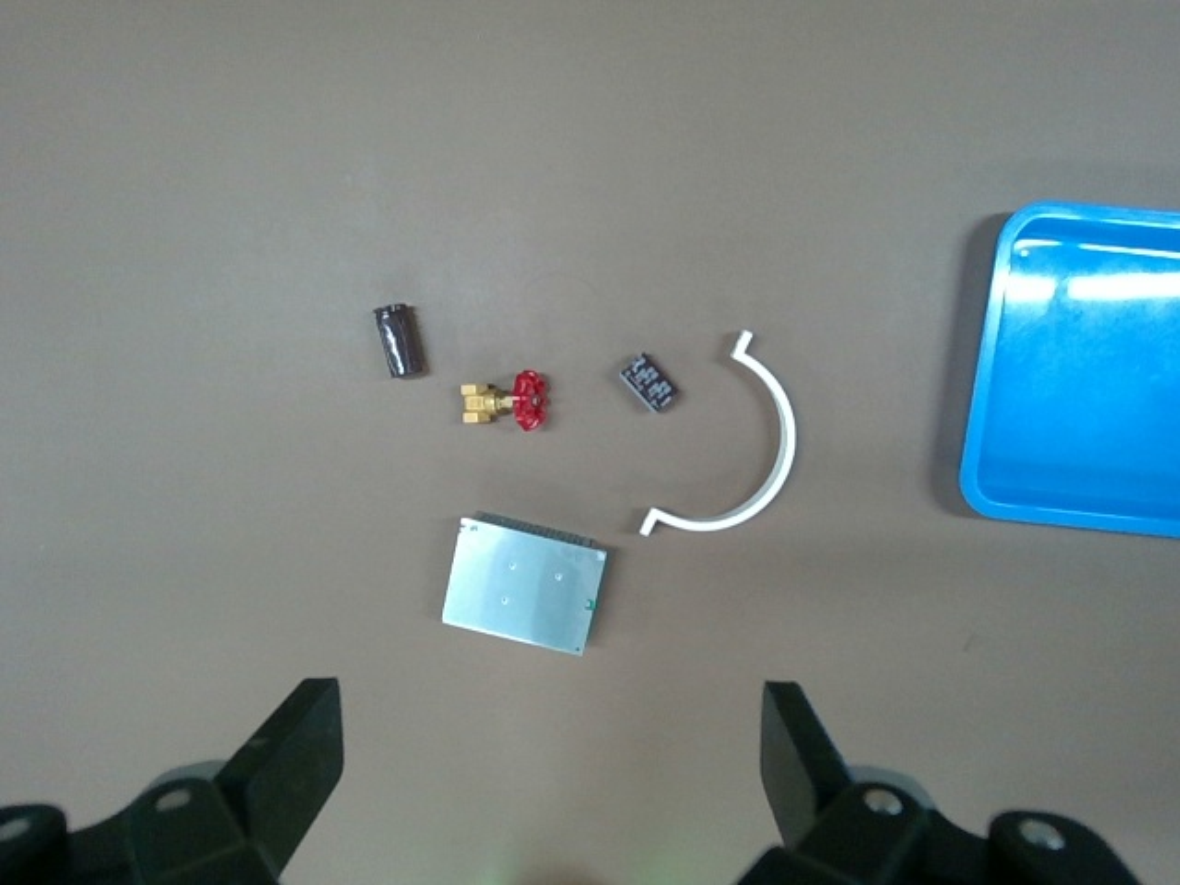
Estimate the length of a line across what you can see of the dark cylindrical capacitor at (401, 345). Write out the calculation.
Actual span ≈ 6.5 cm
Edge pixels: (391, 304), (410, 377)
Apparent span = √((410 − 391)² + (377 − 304)²) = 75 px
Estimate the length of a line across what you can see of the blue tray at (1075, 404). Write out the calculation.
Actual span ≈ 26.3 cm
Edge pixels: (1068, 525), (1090, 207)
Apparent span = √((1090 − 1068)² + (525 − 207)²) = 319 px
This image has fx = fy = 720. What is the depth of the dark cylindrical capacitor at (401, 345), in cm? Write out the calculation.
Depth = focal length × actual span / apparent span = 720 × 6.5 / 75 = 62.4 cm
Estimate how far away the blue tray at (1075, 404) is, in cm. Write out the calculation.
Depth = focal length × actual span / apparent span = 720 × 26.3 / 319 = 59.4 cm
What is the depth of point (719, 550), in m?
0.652
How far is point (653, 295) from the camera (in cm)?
62.8
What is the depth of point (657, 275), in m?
0.625
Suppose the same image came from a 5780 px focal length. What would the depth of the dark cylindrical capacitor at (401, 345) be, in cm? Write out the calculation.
Depth = focal length × actual span / apparent span = 5780 × 6.5 / 75 = 500.9 cm
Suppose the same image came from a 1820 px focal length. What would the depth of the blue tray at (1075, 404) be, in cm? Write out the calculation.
Depth = focal length × actual span / apparent span = 1820 × 26.3 / 319 = 150.1 cm
